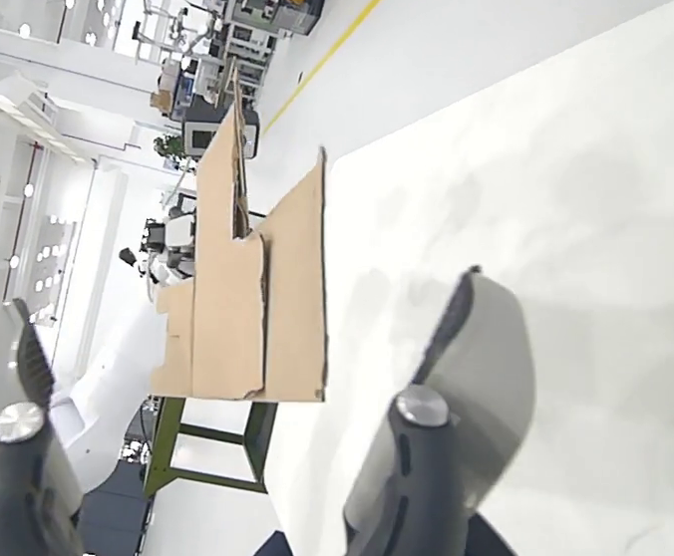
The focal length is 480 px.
Which one is more distant from the lens: point x=20, y=51 or point x=51, y=195? Answer: point x=51, y=195
Which one is more distant from the lens: point x=660, y=414 or point x=19, y=243? Answer: point x=19, y=243
Which one is more distant from the lens: point x=441, y=210 or point x=520, y=18? Answer: point x=520, y=18
What is the direct line distance between point x=51, y=195 and point x=660, y=414? Answer: 8.19m
Along the viewing direction, how far away is point x=65, y=184? Answer: 6.84m
Distance between point x=520, y=18 and point x=20, y=51 please Answer: 6.05m
Please compute the straight-line distance between point x=65, y=184 and point x=19, y=243. Answer: 1.22m
